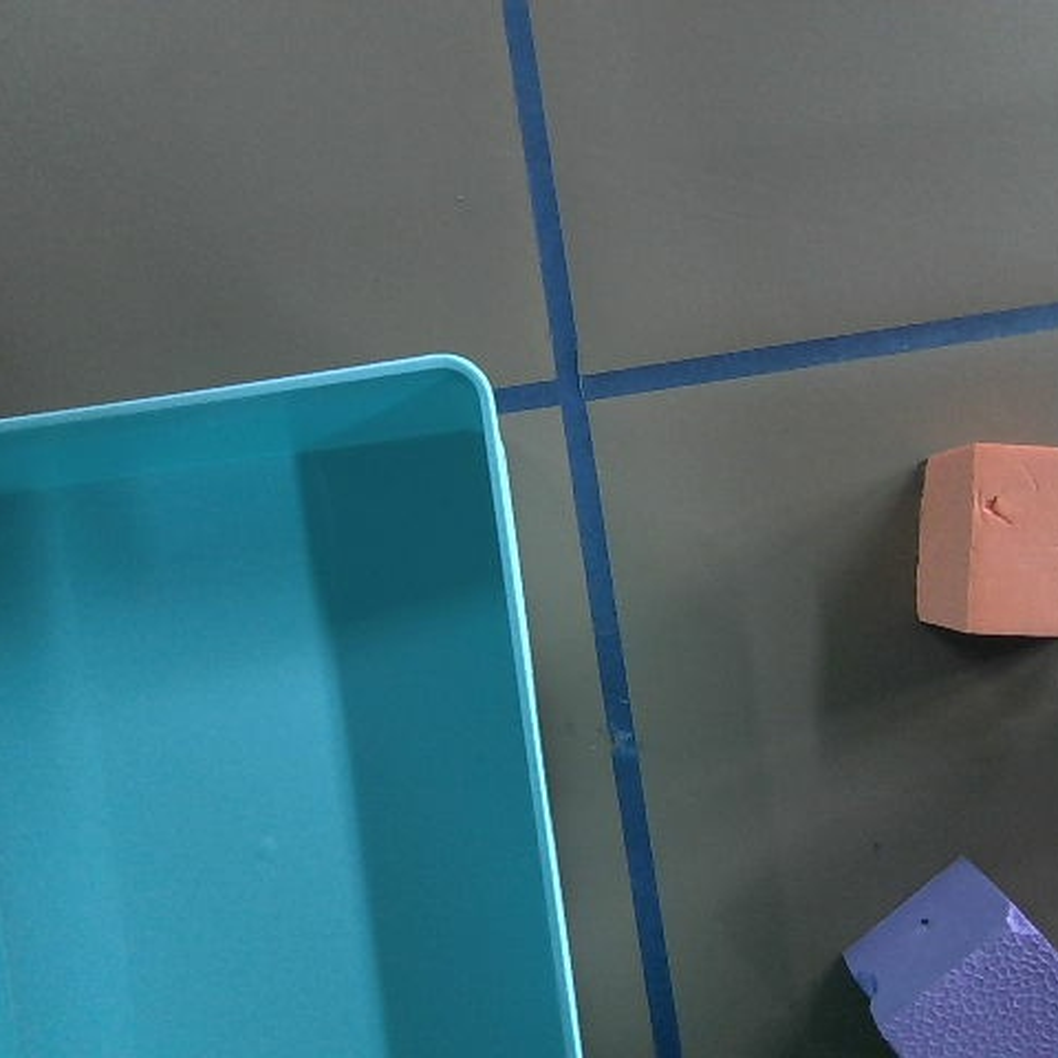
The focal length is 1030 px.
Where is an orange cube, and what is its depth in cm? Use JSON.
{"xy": [1045, 541], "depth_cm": 32.5}
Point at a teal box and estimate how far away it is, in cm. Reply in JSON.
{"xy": [188, 730], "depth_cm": 39.7}
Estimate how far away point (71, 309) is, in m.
0.399
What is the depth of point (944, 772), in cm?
38.5
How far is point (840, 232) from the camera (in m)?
0.385
